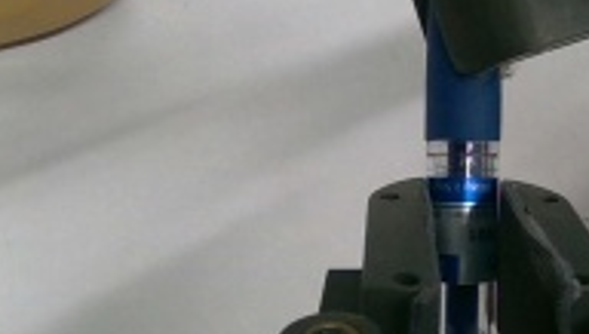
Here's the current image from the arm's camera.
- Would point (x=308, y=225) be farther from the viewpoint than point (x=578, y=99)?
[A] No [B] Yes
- A
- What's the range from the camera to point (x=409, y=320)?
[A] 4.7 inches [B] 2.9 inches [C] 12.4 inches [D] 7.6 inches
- B
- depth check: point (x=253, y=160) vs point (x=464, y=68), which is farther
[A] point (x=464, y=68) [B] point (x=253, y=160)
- B
